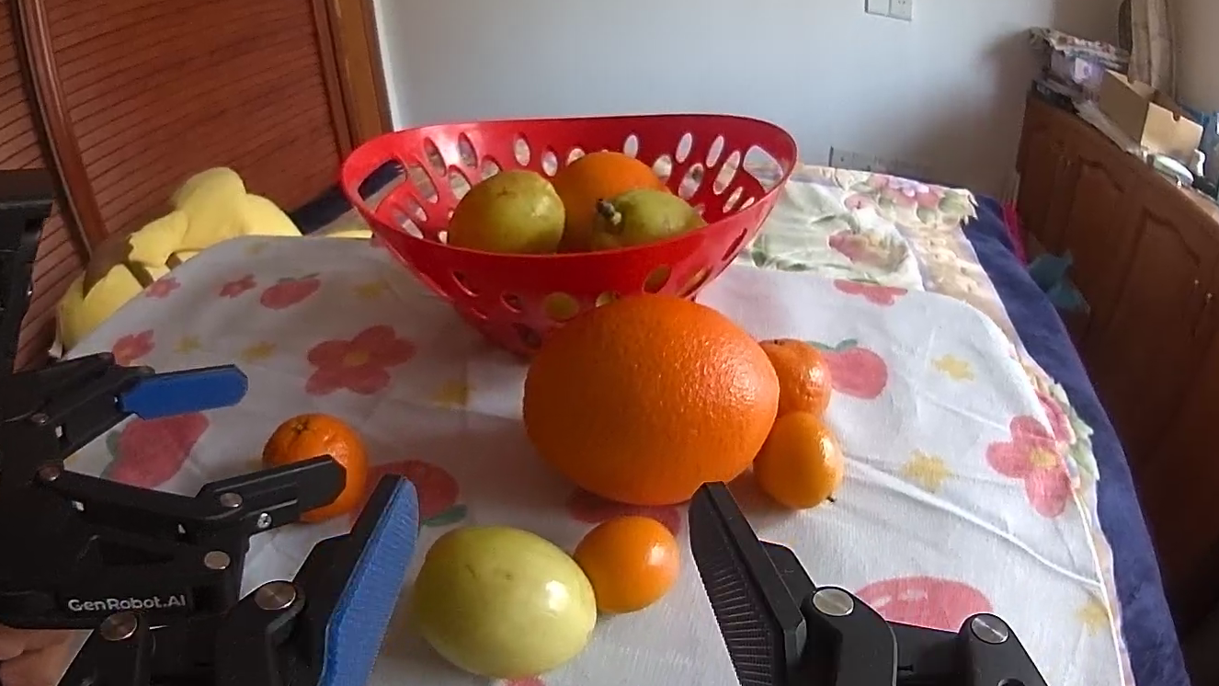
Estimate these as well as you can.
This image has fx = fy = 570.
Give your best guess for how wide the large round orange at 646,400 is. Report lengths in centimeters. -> Approximately 8.5 cm.
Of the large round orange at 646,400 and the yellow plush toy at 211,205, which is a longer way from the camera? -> The yellow plush toy.
